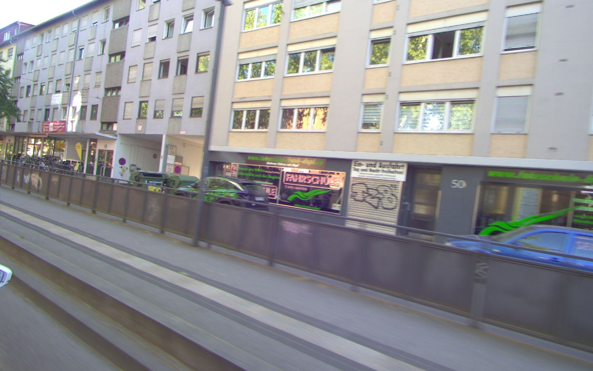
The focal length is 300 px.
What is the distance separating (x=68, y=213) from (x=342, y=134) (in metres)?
10.5

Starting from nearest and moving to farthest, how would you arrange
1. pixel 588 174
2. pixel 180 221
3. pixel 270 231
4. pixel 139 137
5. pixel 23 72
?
pixel 270 231 < pixel 180 221 < pixel 588 174 < pixel 139 137 < pixel 23 72

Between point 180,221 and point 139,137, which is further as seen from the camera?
point 139,137

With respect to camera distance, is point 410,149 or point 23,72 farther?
point 23,72

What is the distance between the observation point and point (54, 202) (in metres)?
9.19

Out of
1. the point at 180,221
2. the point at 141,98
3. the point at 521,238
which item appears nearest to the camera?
the point at 180,221

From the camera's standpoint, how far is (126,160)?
82.6ft

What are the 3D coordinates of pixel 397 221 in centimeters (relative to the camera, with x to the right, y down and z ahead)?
(414, 111, 1275)

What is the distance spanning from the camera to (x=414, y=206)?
13.3 meters

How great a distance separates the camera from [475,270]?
11.3 feet

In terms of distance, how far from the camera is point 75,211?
7.89 m

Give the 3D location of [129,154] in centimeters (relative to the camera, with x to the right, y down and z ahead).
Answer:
(-1396, -317, 2533)

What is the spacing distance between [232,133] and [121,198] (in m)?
11.1

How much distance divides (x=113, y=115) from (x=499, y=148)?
26371 millimetres

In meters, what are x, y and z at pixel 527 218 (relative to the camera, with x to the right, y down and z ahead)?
(7.88, 0.81, 10.47)

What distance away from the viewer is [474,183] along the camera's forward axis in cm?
1131

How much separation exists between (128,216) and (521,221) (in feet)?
39.9

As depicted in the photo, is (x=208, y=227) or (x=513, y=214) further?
(x=513, y=214)

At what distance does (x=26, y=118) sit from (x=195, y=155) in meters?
26.4

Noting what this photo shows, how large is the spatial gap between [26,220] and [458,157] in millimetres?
12675

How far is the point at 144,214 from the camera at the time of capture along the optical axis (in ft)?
22.0

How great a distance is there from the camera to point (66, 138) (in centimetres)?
2886

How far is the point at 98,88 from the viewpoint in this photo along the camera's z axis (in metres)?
26.4
